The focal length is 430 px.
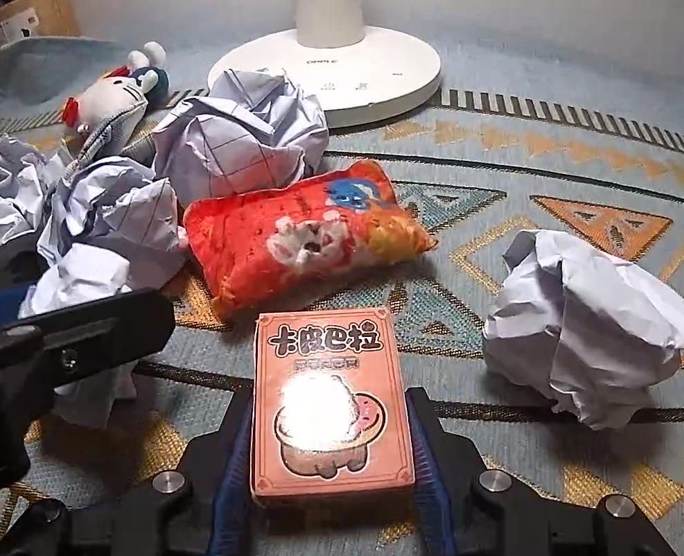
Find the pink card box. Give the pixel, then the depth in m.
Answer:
(332, 403), 0.109 m

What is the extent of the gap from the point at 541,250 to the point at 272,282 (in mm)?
84

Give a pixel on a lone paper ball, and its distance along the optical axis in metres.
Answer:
[592,333], 0.091 metres

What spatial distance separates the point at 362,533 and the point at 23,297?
0.474ft

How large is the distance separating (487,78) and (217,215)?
0.222 m

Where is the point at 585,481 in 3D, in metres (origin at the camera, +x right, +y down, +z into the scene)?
(0.076, 0.062, 0.106)

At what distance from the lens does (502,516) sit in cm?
6.6

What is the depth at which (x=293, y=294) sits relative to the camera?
15.8 centimetres

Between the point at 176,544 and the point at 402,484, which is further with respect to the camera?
the point at 402,484

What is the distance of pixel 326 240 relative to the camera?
145 millimetres

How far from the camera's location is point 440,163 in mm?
205

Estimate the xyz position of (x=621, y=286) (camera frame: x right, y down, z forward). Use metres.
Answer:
(0.070, 0.002, 0.091)

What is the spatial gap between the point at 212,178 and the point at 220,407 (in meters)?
0.088

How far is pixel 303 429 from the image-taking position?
0.104 m

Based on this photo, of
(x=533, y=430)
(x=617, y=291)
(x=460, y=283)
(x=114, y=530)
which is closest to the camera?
(x=114, y=530)

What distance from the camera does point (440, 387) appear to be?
13.1 cm

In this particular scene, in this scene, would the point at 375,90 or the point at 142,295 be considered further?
the point at 375,90

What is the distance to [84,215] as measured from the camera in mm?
136

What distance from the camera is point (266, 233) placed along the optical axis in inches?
5.65
